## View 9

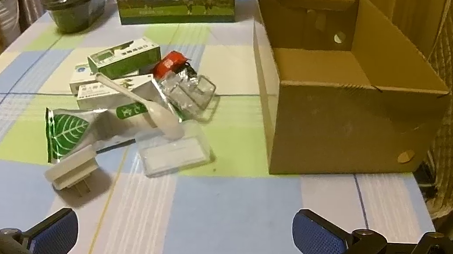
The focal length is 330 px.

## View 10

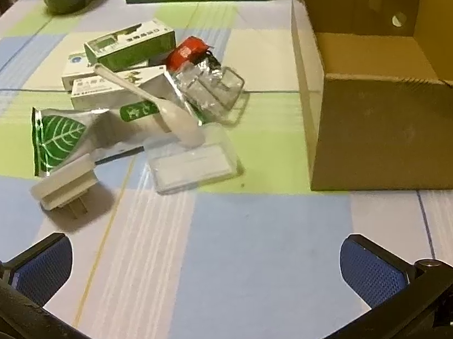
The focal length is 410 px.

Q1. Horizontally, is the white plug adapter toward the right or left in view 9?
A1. Left.

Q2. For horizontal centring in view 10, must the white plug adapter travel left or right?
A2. Right.

